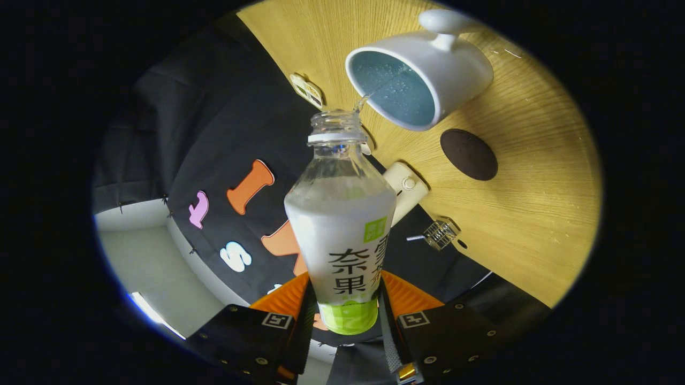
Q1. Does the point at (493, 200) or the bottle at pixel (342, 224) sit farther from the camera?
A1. The farther one is the point at (493, 200).

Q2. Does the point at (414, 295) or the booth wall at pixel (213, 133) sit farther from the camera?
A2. The farther one is the booth wall at pixel (213, 133).

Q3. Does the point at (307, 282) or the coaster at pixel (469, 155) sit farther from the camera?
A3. The farther one is the coaster at pixel (469, 155).

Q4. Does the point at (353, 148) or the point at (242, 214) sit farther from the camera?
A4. The farther one is the point at (242, 214).

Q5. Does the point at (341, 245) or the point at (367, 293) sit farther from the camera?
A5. The farther one is the point at (367, 293).

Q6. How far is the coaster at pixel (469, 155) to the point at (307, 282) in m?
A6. Roughly 0.264 meters in a straight line.

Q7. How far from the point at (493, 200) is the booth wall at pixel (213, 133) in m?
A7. Around 1.159 meters, point to point.

